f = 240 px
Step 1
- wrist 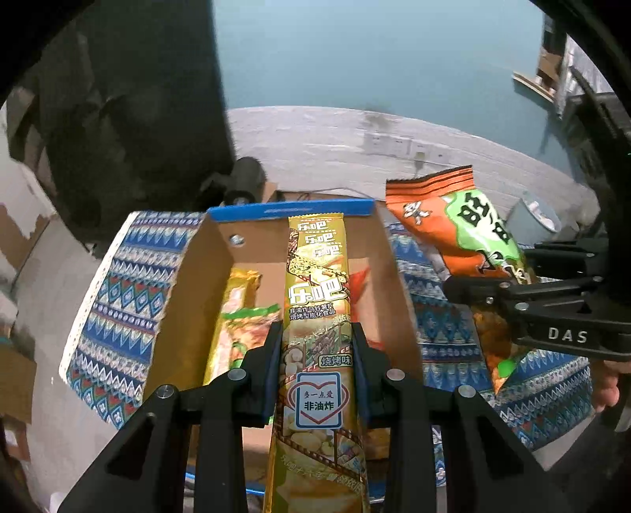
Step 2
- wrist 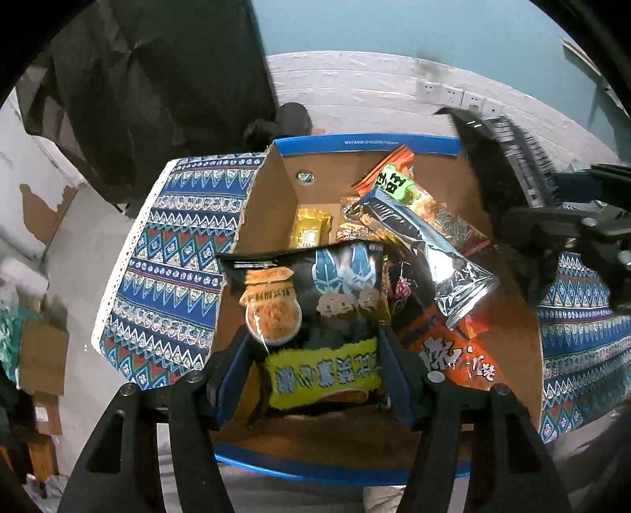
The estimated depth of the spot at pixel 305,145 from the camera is 25 cm.
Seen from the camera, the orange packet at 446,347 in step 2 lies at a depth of 15 cm.
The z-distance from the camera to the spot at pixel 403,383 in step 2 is 7 cm.
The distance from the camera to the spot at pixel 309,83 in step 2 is 67 cm.
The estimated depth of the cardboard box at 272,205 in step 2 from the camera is 25 cm.
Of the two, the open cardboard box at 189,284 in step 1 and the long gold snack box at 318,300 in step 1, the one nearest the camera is the long gold snack box.
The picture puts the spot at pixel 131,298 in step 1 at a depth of 33 cm.
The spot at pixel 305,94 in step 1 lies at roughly 66 cm from the camera.
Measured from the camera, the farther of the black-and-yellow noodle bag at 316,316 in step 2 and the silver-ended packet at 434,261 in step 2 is the silver-ended packet.
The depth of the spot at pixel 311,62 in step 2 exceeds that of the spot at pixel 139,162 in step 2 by 16 cm.
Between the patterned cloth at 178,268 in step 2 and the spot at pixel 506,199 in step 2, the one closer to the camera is the spot at pixel 506,199 in step 2.
